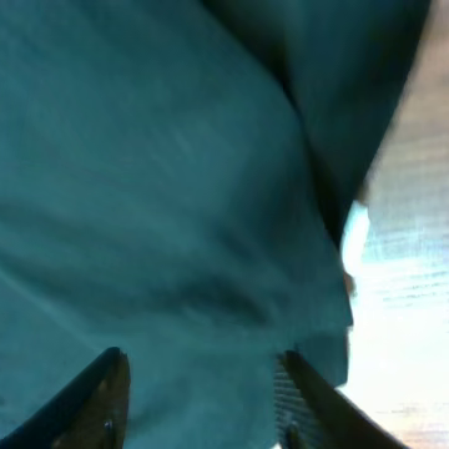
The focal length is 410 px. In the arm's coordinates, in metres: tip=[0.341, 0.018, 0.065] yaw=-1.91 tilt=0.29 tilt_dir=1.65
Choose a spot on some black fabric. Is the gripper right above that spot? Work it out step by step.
Black fabric: pixel (71, 151)
Going straight down, the gripper lands at: (249, 221)
Offset right in the image ≈ -0.074 m
Offset up in the image ≈ 0.018 m
Image right, in the arm's axes = (cos(yaw), sin(yaw)) = (cos(-1.91), sin(-1.91)) = (-0.333, -0.943)
Image up, in the arm's axes = (-sin(yaw), cos(yaw)) = (0.943, -0.333)
Move = offset right × image right + offset up × image up = -0.074 × (-0.333, -0.943) + 0.018 × (0.943, -0.333) = (0.042, 0.064) m
New position = tip + move = (0.341, 0.018) + (0.042, 0.064) = (0.383, 0.082) m
Distance to move = √(0.042² + 0.064²) = 0.077 m
Lined up (within 0.02 m)? 0.077 ≥ 0.02, so no
